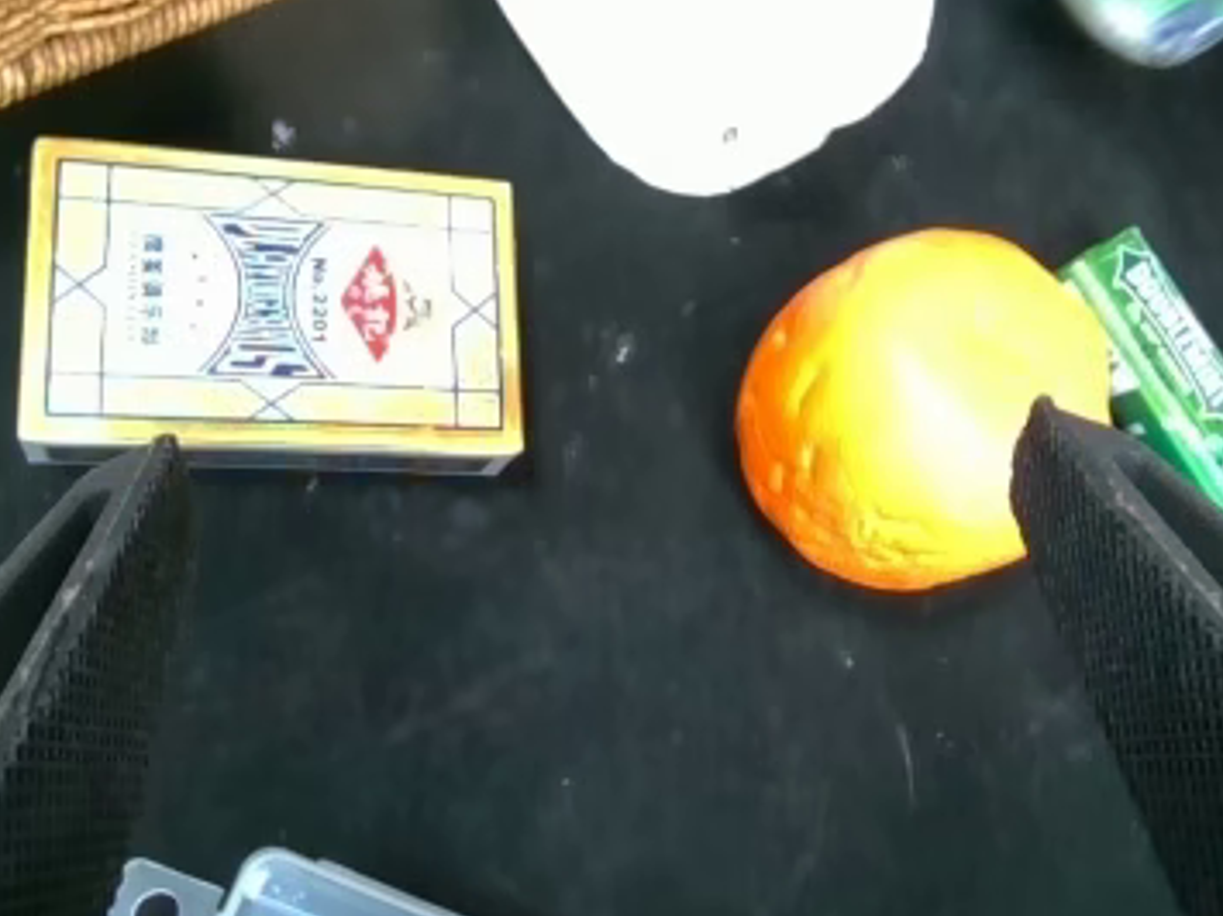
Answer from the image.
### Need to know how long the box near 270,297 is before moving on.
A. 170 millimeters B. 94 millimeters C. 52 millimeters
B.

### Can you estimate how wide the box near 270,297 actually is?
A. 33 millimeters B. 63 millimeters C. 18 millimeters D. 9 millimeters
B.

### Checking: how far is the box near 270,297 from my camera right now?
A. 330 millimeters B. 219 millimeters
B.

